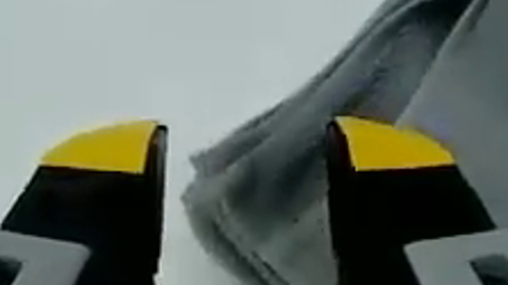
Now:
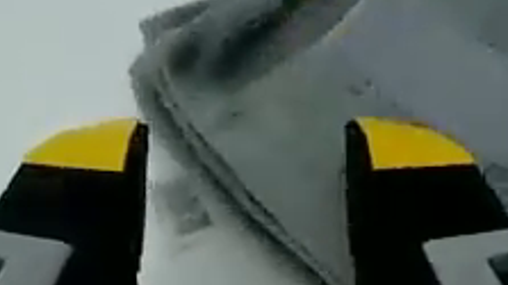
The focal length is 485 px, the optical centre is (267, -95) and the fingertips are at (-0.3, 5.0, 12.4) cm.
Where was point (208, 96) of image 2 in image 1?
[270, 224]
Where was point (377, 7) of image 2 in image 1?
[424, 107]
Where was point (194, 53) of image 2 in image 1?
[253, 184]
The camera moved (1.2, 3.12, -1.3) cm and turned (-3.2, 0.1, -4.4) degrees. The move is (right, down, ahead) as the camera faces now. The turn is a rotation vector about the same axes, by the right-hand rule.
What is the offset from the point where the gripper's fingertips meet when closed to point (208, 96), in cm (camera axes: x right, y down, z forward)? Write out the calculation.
Same point in image 1: (270, 224)
Lens distortion: too large to triangulate
Depth by eye ≈ 15.5 cm
Right of the camera ≈ -2.0 cm
Down from the camera ≈ 6.5 cm
From the fingertips = (right, down, depth) - fingertips = (-2.0, 6.5, 15.5) - (-0.3, 5.0, 12.4) = (-1.7, 1.5, 3.1) cm
Would closing now pinch that exact spot? no
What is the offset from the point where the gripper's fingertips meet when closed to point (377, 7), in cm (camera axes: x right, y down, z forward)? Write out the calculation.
Same point in image 1: (424, 107)
Lens distortion: too large to triangulate
Depth by eye ≈ 18.1 cm
Right of the camera ≈ 4.2 cm
Down from the camera ≈ 4.0 cm
From the fingertips = (right, down, depth) - fingertips = (4.2, 4.0, 18.1) - (-0.3, 5.0, 12.4) = (4.5, -1.0, 5.7) cm
Would closing now pinch that exact spot? no
